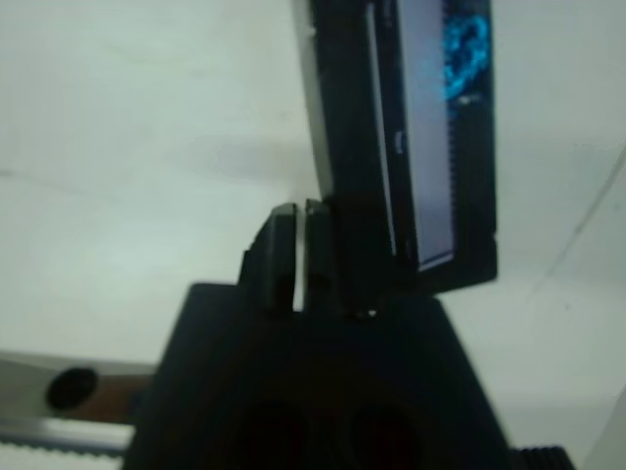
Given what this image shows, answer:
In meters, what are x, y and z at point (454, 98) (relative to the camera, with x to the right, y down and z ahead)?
(0.046, -0.045, 0.098)

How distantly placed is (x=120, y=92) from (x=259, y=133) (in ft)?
0.160

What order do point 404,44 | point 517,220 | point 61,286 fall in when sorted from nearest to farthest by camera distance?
point 404,44 → point 61,286 → point 517,220

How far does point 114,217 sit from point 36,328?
0.061 m

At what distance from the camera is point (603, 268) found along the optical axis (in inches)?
6.07

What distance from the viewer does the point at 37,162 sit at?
9.8cm

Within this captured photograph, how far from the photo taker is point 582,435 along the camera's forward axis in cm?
19.7

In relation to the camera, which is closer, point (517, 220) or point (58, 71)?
point (58, 71)

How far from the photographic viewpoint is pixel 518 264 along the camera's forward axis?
0.143m

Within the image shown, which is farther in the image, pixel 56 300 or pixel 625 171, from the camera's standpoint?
pixel 625 171

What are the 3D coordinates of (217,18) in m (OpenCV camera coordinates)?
(-0.032, -0.073, 0.096)

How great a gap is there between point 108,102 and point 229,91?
42 millimetres

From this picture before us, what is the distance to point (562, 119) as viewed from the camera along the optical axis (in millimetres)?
126

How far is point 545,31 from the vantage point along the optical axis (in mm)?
114

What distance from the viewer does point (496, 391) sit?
164mm

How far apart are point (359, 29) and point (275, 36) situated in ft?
0.102

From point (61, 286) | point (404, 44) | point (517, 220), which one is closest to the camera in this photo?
point (404, 44)

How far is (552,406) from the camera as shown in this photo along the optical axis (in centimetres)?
17.9

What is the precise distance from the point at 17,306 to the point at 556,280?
24.6 cm

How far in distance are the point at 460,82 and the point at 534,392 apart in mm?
179

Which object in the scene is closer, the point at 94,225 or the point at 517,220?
the point at 94,225

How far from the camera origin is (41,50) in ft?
0.293

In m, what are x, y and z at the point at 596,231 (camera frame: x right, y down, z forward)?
(0.139, -0.002, 0.146)
